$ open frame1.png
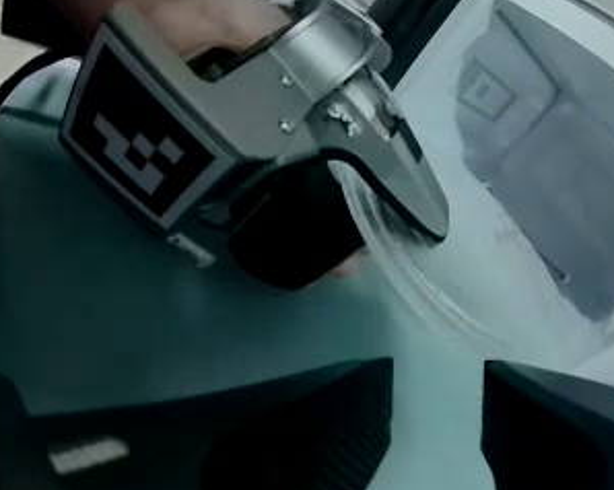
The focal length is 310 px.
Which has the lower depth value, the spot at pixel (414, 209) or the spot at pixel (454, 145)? The spot at pixel (414, 209)
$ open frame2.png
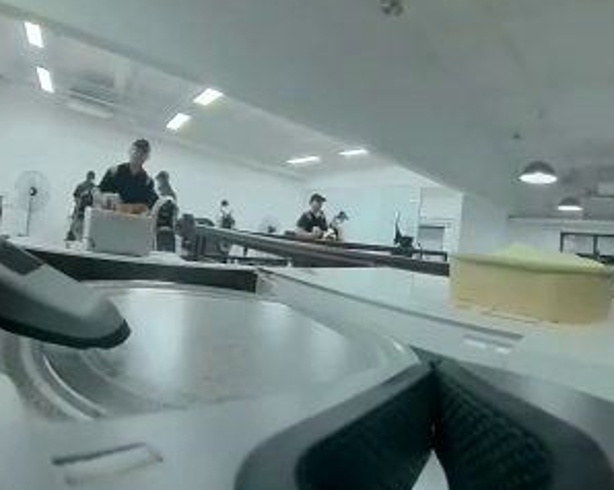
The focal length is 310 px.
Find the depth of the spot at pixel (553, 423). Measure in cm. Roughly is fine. 5cm
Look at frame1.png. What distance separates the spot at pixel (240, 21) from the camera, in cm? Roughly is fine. 12cm
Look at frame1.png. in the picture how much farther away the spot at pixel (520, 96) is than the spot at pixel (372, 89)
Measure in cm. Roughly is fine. 20cm
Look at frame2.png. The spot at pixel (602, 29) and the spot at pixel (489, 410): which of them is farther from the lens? The spot at pixel (602, 29)
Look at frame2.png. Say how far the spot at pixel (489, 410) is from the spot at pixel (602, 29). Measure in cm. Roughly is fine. 343cm
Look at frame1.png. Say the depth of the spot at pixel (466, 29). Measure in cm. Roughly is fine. 22cm
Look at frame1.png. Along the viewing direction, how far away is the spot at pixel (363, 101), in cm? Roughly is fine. 13cm
